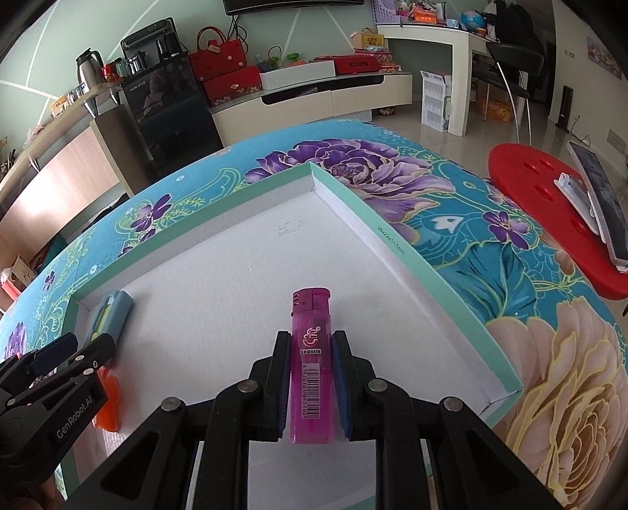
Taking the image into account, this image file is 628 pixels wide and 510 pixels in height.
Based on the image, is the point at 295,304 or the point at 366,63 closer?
the point at 295,304

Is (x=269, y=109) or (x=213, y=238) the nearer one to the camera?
(x=213, y=238)

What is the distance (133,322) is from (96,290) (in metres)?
0.076

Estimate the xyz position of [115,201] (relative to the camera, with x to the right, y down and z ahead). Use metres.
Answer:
(-1.244, -0.370, 1.190)

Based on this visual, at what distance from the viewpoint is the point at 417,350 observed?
0.402 ft

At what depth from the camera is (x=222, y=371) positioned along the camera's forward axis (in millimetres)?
131

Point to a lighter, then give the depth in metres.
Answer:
(312, 360), 0.104 metres

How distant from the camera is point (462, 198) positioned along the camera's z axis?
0.652ft

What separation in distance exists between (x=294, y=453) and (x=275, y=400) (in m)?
0.063

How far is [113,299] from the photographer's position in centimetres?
16.6

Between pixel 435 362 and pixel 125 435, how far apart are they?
21.0 centimetres

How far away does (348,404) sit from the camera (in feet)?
0.216

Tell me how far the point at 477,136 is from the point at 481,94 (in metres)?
0.688

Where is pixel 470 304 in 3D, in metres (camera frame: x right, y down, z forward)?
(0.100, 0.029, 0.134)

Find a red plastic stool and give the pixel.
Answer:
[530,178]

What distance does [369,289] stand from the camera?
0.155 metres

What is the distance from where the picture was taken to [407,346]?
0.125m

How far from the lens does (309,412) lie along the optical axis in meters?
0.089

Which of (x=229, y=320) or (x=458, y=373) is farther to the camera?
(x=229, y=320)
